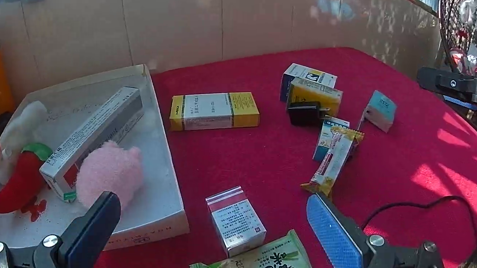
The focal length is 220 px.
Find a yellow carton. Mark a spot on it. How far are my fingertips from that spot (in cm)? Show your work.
Where the fingertips would meet: pixel (212, 184), depth ≈ 13.1 cm
Yellow carton: pixel (225, 109), depth ≈ 29.2 cm
Ahead = object depth - fingertip depth = 29.2 - 13.1 = 16.1 cm
Right of the fingertips ≈ 1.6 cm
Down from the fingertips ≈ -5.7 cm
Total distance = √(ahead² + right² + down²) = √(16.1² + 1.6² + (-5.7)²) = 17.2 cm
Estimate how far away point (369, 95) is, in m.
0.36
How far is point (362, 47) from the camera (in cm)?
66.0
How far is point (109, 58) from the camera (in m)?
0.39
